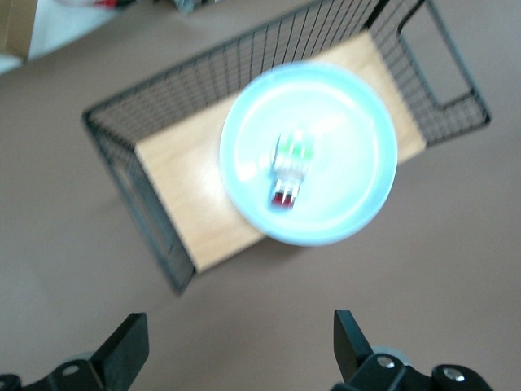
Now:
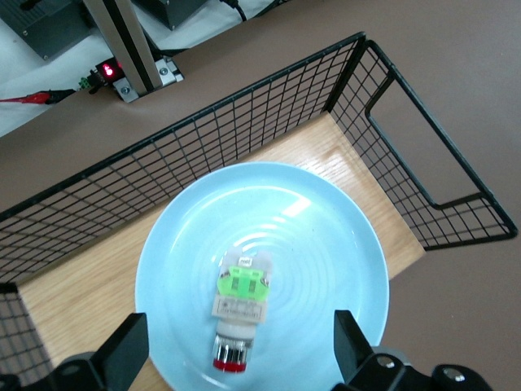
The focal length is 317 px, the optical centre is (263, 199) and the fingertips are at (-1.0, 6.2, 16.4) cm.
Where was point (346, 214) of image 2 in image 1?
[372, 112]
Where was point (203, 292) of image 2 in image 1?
[266, 155]
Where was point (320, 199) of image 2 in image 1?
[354, 99]
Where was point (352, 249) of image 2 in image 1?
[374, 137]
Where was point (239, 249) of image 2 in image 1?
[293, 128]
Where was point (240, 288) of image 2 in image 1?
[294, 154]
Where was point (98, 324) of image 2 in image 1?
[191, 173]
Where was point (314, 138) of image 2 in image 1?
[354, 51]
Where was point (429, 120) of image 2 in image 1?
[445, 35]
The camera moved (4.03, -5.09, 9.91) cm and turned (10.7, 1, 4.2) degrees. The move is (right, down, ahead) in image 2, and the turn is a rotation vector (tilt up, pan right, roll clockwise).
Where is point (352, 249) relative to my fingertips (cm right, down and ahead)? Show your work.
Same point in image 1: (374, 137)
Lens distortion: small
Without the rotation = (374, 137) rotated by (-10.7, -1, -4.2) degrees = (363, 190)
Shift in y = 190 - 249 = -59 px
Pixels from centre = 190 - 199 = -9 px
Depth = (focal length × move down - pixels from centre × move ahead) / shift = (317 × (-5.09) - (-9) × 9.91) / (-59) = (-1613.53 - (-89.19)) / (-59) = -1524.34 / (-59) = 25.8 cm
Right of the camera = (x - centre x) × depth / focal length = (352 - 263) × 25.8 / 317 = 7.2 cm
Down from the camera = (y - centre y) × depth / focal length = (249 - 199) × 25.8 / 317 = 4.1 cm
Offset = (right, down, depth) - fingertips = (7.2, 4.1, 25.8) - (-1.0, 6.2, 16.4) = (8.2, -2.1, 9.4) cm
Between the fingers? no
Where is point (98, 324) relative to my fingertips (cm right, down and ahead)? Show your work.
Same point in image 1: (191, 173)
Lens distortion: small
Without the rotation = (191, 173) rotated by (-10.7, -1, -4.2) degrees = (185, 238)
Shift in x = 185 - 98 = 87 px
Pixels from centre = 185 - 263 = -78 px
Depth = (focal length × move right - pixels from centre × move ahead) / shift = (317 × 4.03 - (-78) × 9.91) / 87 = (1277.51 - (-772.98)) / 87 = 2050.49 / 87 = 23.6 cm
Right of the camera ≈ -12.4 cm
Down from the camera ≈ 9.5 cm
Offset = (right, down, depth) - fingertips = (-12.4, 9.5, 23.6) - (-1.0, 6.2, 16.4) = (-11.4, 3.3, 7.2) cm
Between the fingers? no
